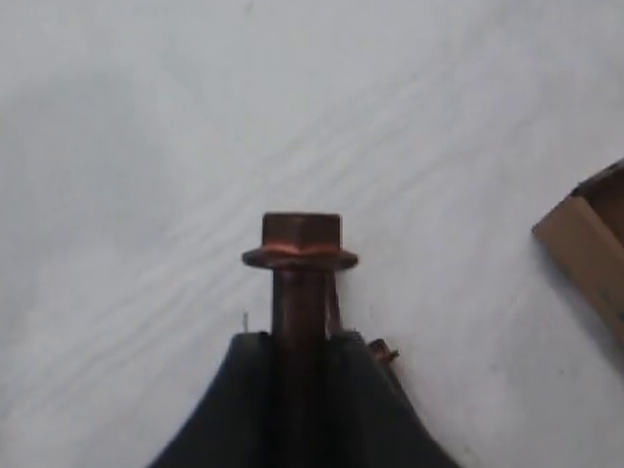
Prompt: Could you figure out which of the spot at (90, 302) and the copper bolt at (298, 244) is farther away?
Response: The spot at (90, 302).

Prompt: Looking at this photo, what's the depth of the spot at (127, 260)?
Response: Roughly 28.0 cm.

Prompt: i need the depth for the spot at (147, 274)
Response: The depth is 27.8 cm.

Prompt: depth from camera for the spot at (170, 242)
Response: I'd estimate 28.0 cm.

Prompt: distance from camera to the spot at (288, 421)?
Response: The depth is 10.5 cm.

